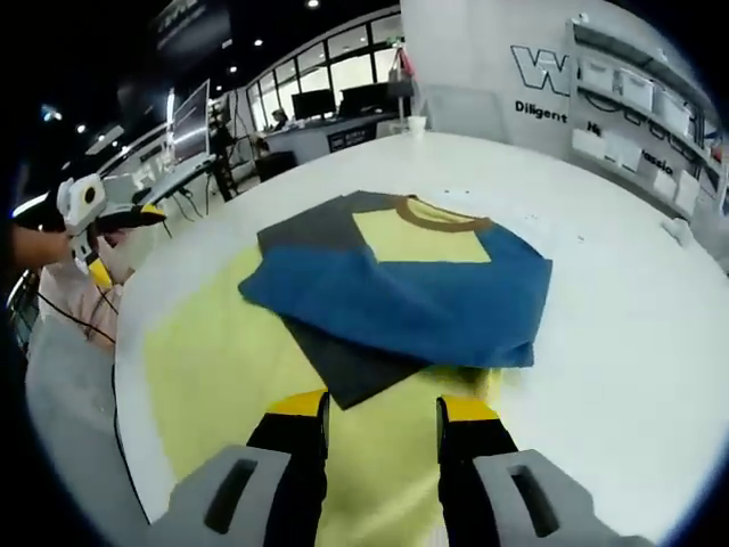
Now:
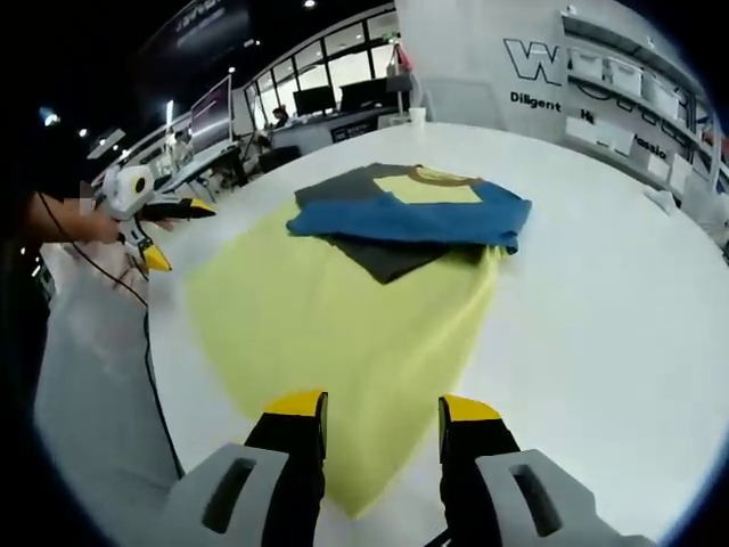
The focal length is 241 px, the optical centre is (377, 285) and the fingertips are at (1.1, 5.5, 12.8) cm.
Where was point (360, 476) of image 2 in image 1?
out of view
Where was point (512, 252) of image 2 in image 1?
[525, 366]
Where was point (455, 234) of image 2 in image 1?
[447, 343]
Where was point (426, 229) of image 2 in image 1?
[409, 326]
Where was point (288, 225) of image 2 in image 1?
[241, 287]
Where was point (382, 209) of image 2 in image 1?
[354, 277]
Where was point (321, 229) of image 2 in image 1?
[276, 303]
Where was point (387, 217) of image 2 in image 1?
[359, 294]
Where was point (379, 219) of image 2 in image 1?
[348, 297]
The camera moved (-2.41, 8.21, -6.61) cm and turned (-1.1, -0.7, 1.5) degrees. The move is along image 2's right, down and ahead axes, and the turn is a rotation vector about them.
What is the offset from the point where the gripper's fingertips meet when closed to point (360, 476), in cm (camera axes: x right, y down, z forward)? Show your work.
Match in image 1: out of view, so can't triangulate
Estimated depth: about 10.5 cm
Right of the camera: about -1.0 cm
Down from the camera: about 10.9 cm
From the fingertips = (right, down, depth) - fingertips = (-1.0, 10.9, 10.5) - (1.1, 5.5, 12.8) = (-2.1, 5.4, -2.3) cm
Between the fingers? no
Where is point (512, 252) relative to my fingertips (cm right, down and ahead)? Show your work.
Match in image 1: (525, 366)
Lens distortion: too large to triangulate
Estimated depth: about 20.2 cm
Right of the camera: about 12.7 cm
Down from the camera: about -3.1 cm
From the fingertips = (right, down, depth) - fingertips = (12.7, -3.1, 20.2) - (1.1, 5.5, 12.8) = (11.6, -8.6, 7.4) cm
Between the fingers? no
